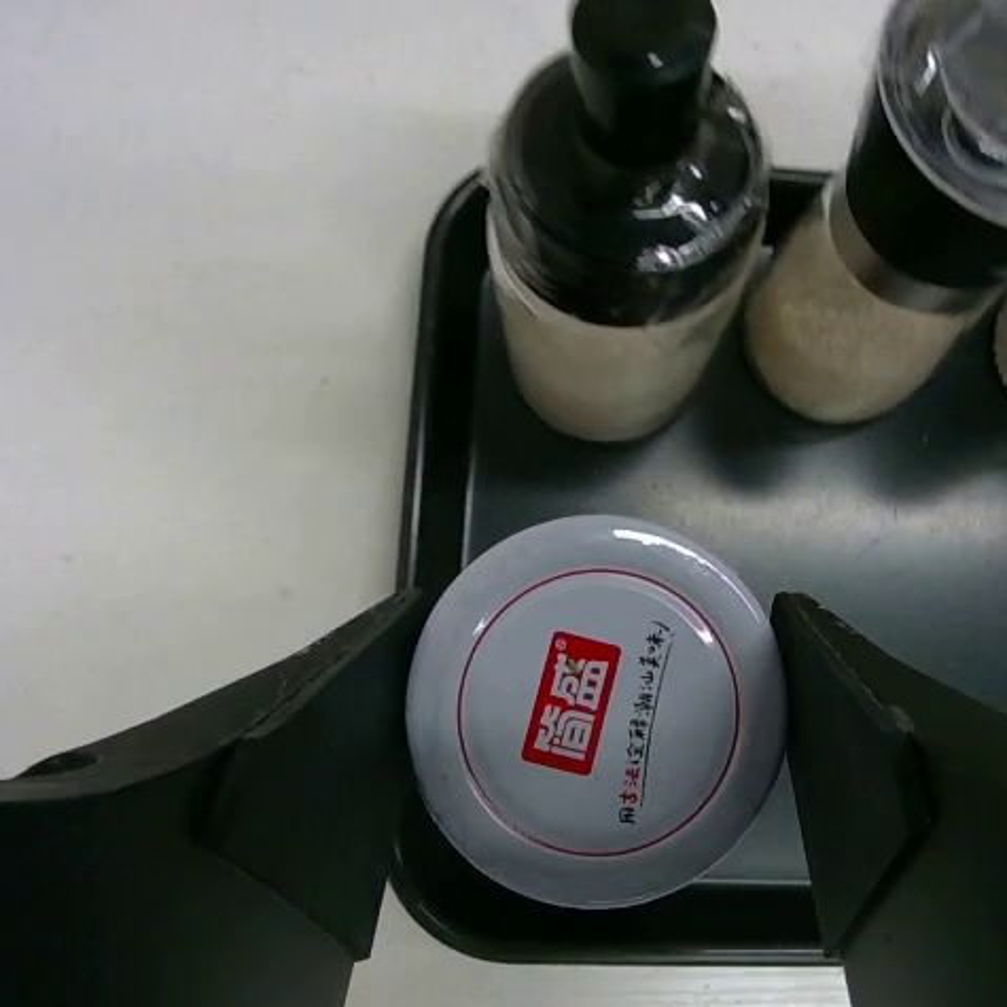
Question: I need the width of the red logo.
Answer: It's about 0.4 in across.

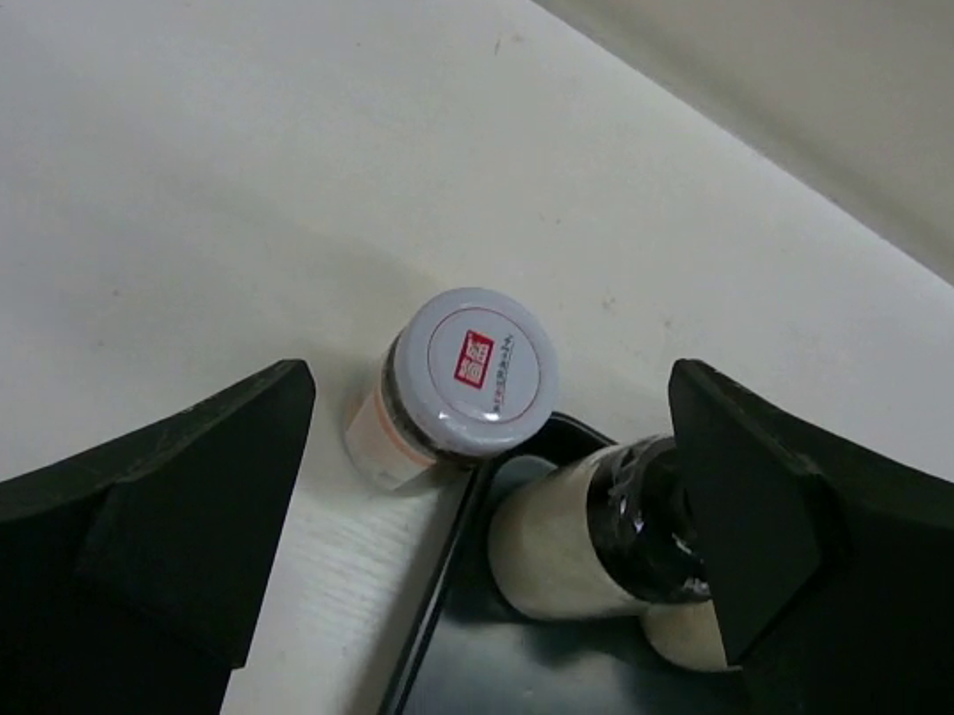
Question: I need the width of the white-capped jar at (465, 387).
Answer: It's about 2.2 in across.

